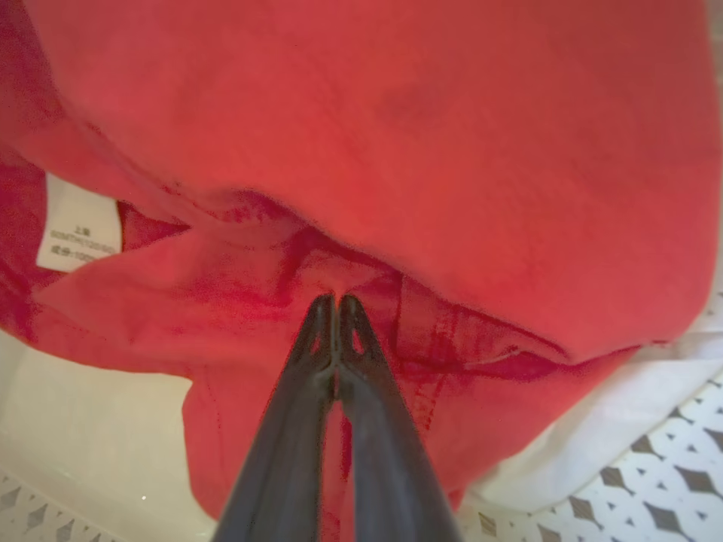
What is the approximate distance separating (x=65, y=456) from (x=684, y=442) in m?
0.229

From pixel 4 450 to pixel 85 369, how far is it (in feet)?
0.152

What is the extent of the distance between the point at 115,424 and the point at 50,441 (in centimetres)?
2.7

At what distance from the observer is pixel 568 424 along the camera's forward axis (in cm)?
11.7

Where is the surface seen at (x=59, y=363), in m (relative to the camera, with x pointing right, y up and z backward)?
(-0.125, -0.038, -0.146)

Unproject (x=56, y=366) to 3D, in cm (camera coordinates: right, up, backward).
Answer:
(-12.7, -4.0, -14.6)

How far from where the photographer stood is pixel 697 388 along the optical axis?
0.106 meters

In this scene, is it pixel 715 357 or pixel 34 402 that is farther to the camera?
pixel 34 402

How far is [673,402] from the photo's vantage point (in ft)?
0.352

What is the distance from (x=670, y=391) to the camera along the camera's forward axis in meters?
0.108

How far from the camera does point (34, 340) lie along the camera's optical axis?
0.126 metres

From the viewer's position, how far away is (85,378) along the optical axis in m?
0.151

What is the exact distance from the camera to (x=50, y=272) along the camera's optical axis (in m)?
0.118

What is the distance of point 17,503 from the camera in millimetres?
139

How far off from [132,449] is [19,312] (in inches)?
3.21

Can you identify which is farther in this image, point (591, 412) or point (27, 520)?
point (27, 520)
